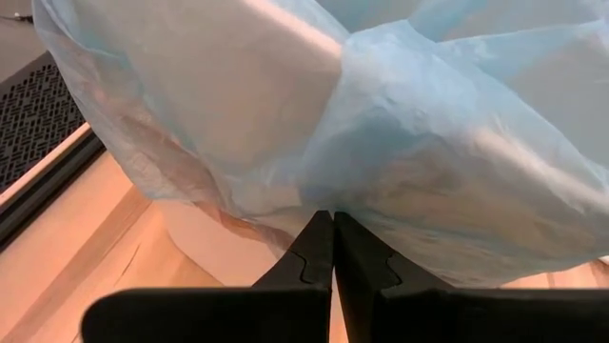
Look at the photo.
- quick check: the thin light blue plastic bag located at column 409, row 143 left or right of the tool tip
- Right
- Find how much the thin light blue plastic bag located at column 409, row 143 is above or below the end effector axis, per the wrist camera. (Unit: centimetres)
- Up 3.5 centimeters
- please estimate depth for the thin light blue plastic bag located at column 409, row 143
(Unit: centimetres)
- Around 8.3 centimeters
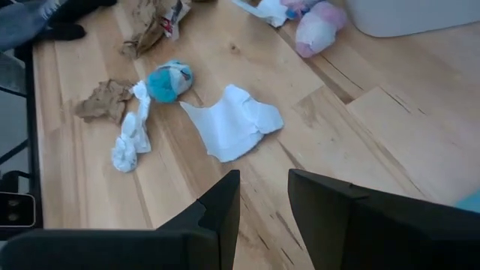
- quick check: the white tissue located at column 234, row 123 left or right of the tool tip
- Left
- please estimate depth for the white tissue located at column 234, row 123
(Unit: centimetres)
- Around 24.8 centimeters
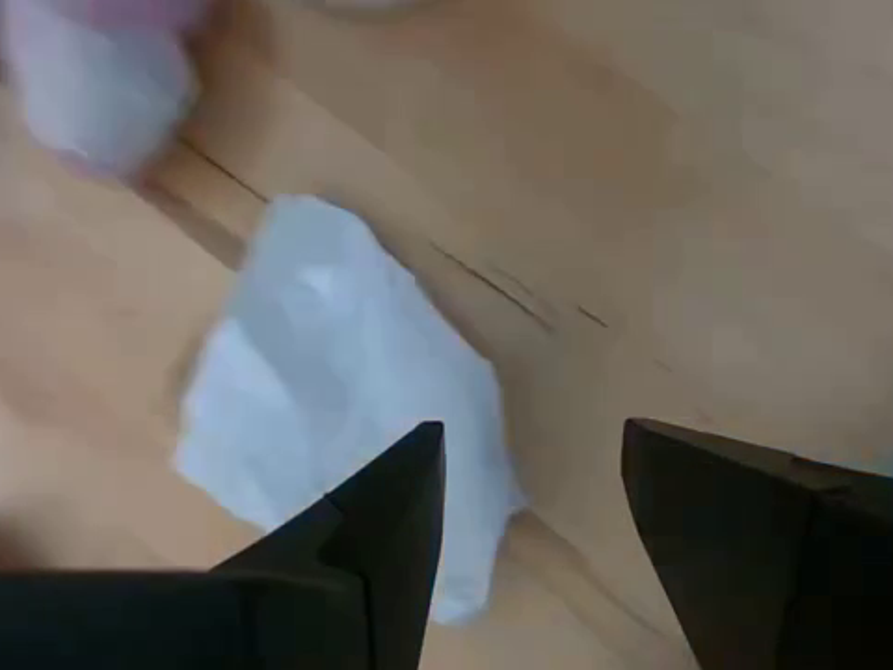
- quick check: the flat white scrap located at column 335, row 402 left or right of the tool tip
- Left
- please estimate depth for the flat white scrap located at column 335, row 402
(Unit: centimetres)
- Around 14.1 centimeters
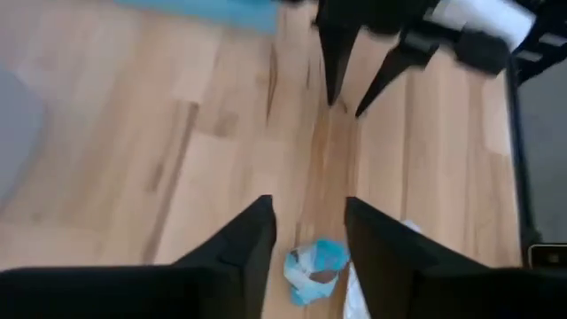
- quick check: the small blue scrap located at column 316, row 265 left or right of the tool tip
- Right
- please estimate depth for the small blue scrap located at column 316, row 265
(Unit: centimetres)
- Around 23.3 centimeters
